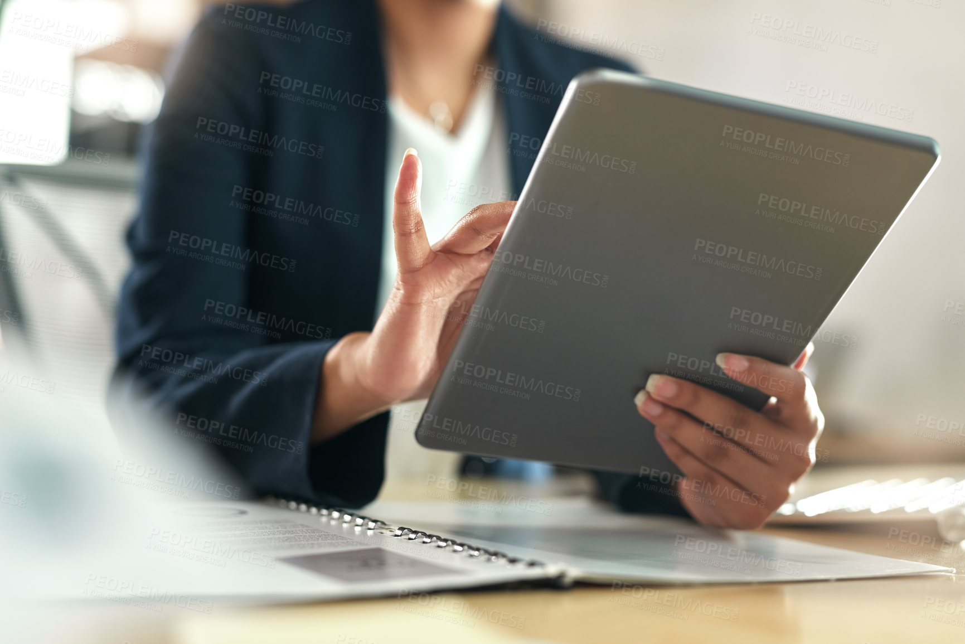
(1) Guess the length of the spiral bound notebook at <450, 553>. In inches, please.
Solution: About 13.9 inches.
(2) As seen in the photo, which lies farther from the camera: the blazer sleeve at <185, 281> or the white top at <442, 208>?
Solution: The white top, I'd say.
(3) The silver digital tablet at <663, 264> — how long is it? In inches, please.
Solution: Around 9.3 inches long.
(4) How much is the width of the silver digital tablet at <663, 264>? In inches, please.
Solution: I'd say 6.1 inches.
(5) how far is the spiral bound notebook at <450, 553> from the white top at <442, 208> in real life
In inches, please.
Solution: ~17.2 inches
